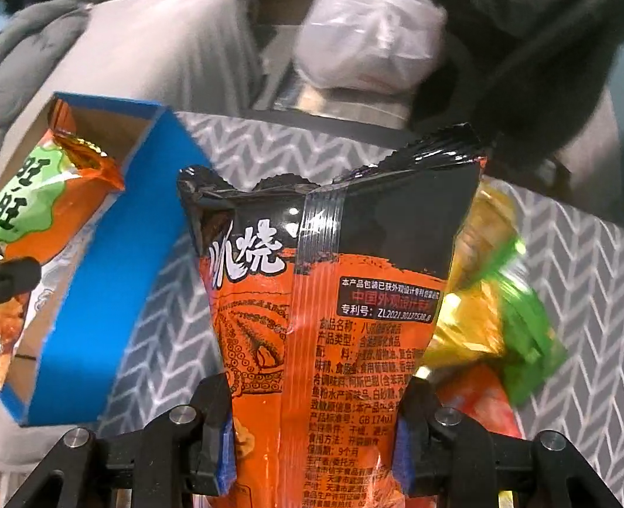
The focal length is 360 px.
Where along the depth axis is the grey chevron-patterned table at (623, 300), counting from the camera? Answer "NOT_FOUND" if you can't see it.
The depth is 25.0 cm.
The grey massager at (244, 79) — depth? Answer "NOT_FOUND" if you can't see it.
NOT_FOUND
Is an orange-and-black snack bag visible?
yep
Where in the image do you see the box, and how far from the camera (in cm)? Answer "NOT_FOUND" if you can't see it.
(96, 300), 26.2 cm
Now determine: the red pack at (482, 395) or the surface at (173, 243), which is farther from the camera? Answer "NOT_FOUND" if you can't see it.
The surface at (173, 243) is further.
